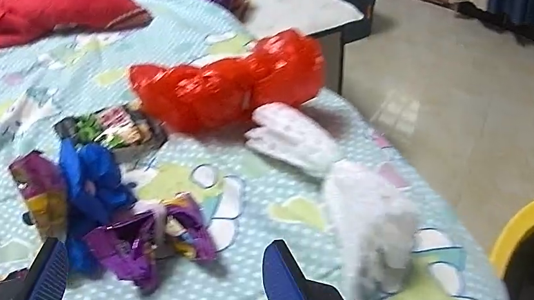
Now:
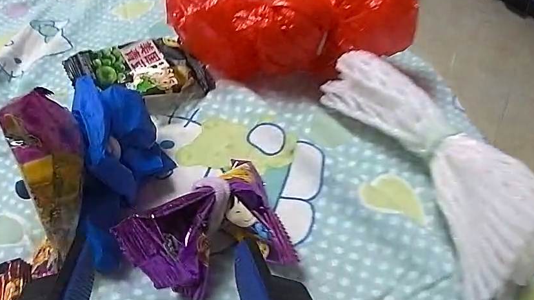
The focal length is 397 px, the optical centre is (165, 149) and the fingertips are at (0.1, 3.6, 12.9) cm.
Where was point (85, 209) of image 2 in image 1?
[69, 229]
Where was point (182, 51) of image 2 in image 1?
[144, 113]
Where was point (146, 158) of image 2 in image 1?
[115, 194]
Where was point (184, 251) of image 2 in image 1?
[134, 253]
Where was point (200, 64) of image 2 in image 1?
[158, 122]
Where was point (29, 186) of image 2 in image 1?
[32, 215]
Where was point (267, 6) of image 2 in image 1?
[200, 75]
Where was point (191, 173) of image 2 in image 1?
[148, 204]
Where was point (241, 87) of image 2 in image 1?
[188, 138]
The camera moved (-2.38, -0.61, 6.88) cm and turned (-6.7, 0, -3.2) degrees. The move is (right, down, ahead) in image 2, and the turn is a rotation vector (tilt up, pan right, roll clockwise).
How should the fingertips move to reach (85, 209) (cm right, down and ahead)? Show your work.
Match in image 1: (69, 229)
Lens distortion: too large to triangulate
Estimated depth: about 14.6 cm
Right of the camera = (x - centre x) * depth / focal length = (85 - 165) * 14.6 / 397 = -2.9 cm
Down from the camera = (y - centre y) * depth / focal length = (209 - 149) * 14.6 / 397 = 2.2 cm
From the fingertips = (right, down, depth) - fingertips = (-2.9, 2.2, 14.6) - (0.1, 3.6, 12.9) = (-3.0, -1.4, 1.7) cm
Is that point where the fingertips would close? no
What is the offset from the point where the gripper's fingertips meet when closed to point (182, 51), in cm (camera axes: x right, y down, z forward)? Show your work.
Match in image 1: (144, 113)
Lens distortion: small
Without the rotation = (144, 113) rotated by (6.7, 0, 3.2) degrees = (147, 64)
Shift in x = 147 - 182 = -35 px
Pixels from centre = 147 - 165 = -18 px
Depth = (focal length * move right - pixels from centre * move ahead) / shift = (397 * (-2.38) - (-18) * 6.88) / (-35) = (-944.86 - (-123.84)) / (-35) = -821.02 / (-35) = 23.5 cm
Right of the camera = (x - centre x) * depth / focal length = (182 - 165) * 23.5 / 397 = 1.0 cm
Down from the camera = (y - centre y) * depth / focal length = (51 - 149) * 23.5 / 397 = -5.8 cm
From the fingertips = (right, down, depth) - fingertips = (1.0, -5.8, 23.5) - (0.1, 3.6, 12.9) = (0.9, -9.4, 10.6) cm
Is that point where the fingertips would close? no
